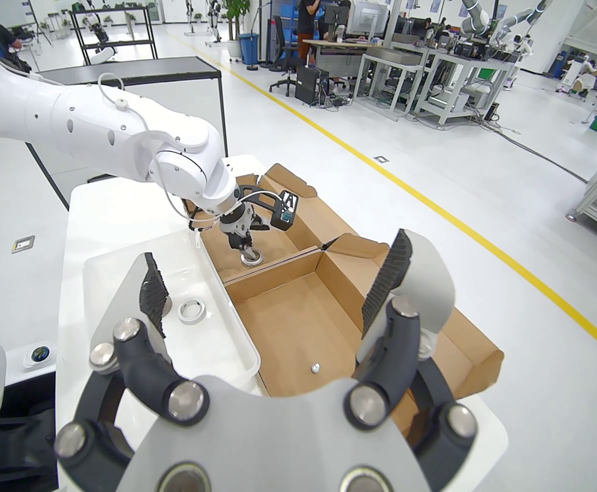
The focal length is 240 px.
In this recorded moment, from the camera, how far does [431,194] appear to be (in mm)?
2104

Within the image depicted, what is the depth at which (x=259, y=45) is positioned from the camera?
4.859m

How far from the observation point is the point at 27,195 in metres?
1.610

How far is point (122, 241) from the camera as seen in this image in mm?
542

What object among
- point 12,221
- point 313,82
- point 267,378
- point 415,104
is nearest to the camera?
point 267,378

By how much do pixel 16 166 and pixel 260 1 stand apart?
16.678 ft

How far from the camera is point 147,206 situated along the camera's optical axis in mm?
634

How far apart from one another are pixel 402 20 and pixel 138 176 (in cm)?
521.1

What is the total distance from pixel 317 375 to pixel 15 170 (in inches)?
121.31

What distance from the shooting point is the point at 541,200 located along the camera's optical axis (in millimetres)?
2244

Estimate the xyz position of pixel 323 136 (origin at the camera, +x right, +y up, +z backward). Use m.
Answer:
(0.253, 1.230, -2.700)

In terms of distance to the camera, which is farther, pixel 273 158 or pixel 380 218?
pixel 273 158

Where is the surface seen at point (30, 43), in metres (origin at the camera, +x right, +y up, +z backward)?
(-5.062, 3.854, -3.615)

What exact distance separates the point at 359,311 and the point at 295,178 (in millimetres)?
481

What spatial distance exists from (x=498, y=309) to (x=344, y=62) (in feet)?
12.801

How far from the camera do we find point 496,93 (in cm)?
350.0

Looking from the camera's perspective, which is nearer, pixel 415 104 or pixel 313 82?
pixel 313 82

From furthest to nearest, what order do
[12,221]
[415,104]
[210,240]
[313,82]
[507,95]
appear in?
[507,95]
[415,104]
[313,82]
[12,221]
[210,240]

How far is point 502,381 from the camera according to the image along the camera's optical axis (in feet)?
3.693

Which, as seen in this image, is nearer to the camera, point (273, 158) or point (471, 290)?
point (471, 290)

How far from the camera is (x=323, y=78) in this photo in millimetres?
3233

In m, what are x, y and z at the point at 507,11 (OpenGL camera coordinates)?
(4.091, 4.544, -4.235)

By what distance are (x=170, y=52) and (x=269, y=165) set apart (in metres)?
3.917
